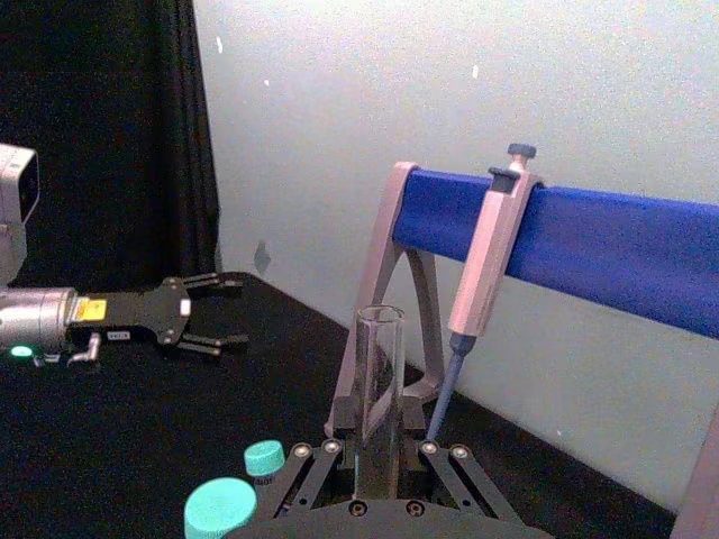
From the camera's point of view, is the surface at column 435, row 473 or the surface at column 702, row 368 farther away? The surface at column 702, row 368.
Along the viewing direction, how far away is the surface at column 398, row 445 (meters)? 0.143m.
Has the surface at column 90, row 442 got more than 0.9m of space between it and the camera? No.
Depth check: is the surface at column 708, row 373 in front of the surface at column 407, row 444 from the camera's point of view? No.
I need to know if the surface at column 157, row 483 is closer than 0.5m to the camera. Yes.
